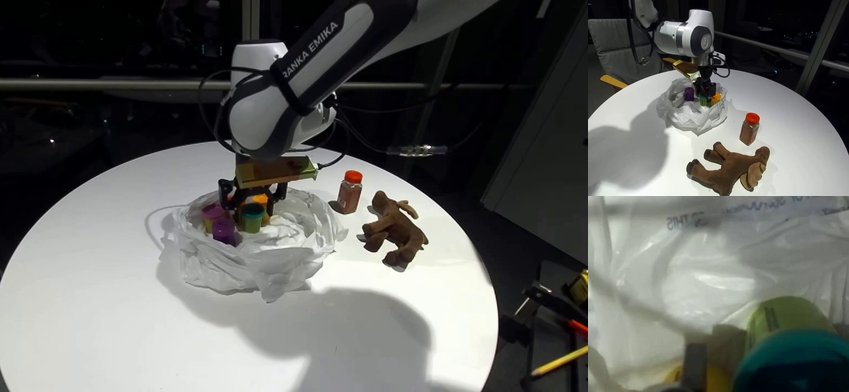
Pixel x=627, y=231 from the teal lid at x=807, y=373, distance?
89 mm
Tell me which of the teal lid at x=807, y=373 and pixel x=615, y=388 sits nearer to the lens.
the teal lid at x=807, y=373
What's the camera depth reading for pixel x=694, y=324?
187 mm
